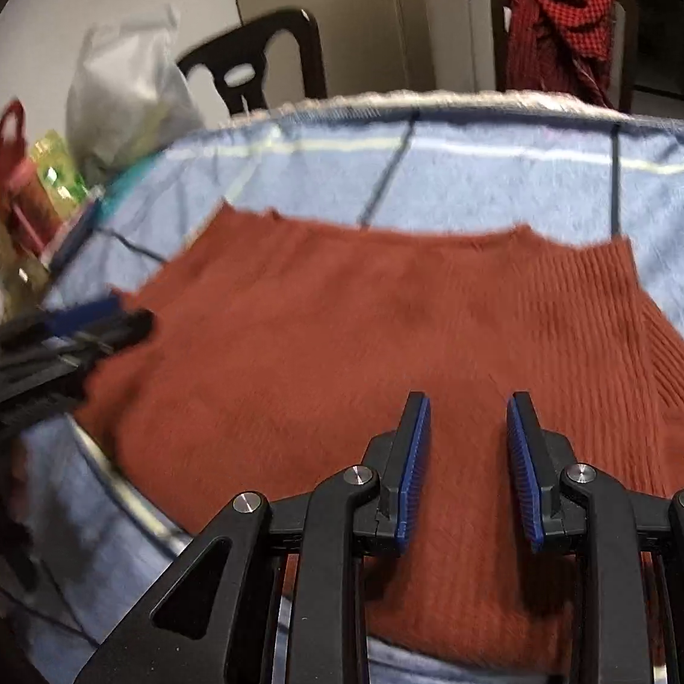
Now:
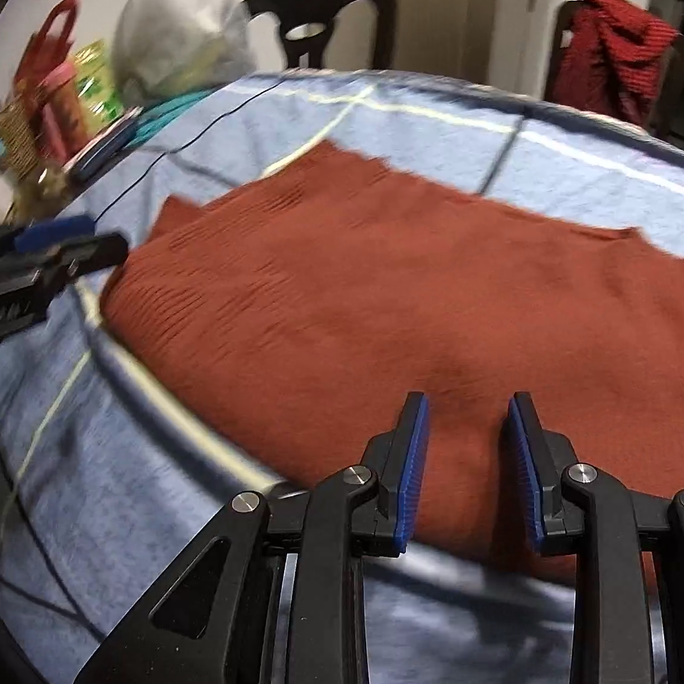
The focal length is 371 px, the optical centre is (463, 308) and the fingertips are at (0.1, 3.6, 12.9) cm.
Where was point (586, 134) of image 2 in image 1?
[482, 123]
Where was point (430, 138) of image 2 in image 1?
[326, 173]
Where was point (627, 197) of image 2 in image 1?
[531, 184]
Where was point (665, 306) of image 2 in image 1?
[564, 313]
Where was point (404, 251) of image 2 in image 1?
[289, 305]
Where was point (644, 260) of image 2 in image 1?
[536, 260]
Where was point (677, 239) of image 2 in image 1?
[591, 222]
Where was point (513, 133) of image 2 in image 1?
[401, 144]
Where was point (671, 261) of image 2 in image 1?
[568, 254]
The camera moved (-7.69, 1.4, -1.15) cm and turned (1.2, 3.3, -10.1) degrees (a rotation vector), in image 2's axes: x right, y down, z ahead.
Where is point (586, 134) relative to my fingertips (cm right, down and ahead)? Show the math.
Same point in image 1: (482, 123)
Lens distortion: too large to triangulate
Estimated depth ~ 27.8 cm
Right of the camera ~ 10.4 cm
Down from the camera ~ -14.8 cm
Offset = (right, down, depth) - fingertips = (10.4, -14.8, 27.8) - (0.1, 3.6, 12.9) = (10.3, -18.4, 14.9) cm
Between the fingers? no
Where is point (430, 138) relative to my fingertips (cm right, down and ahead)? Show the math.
Same point in image 1: (326, 173)
Lens distortion: too large to triangulate
Estimated depth ~ 27.0 cm
Right of the camera ~ -2.7 cm
Down from the camera ~ -13.4 cm
Offset = (right, down, depth) - fingertips = (-2.7, -13.4, 27.0) - (0.1, 3.6, 12.9) = (-2.8, -17.0, 14.1) cm
Between the fingers? no
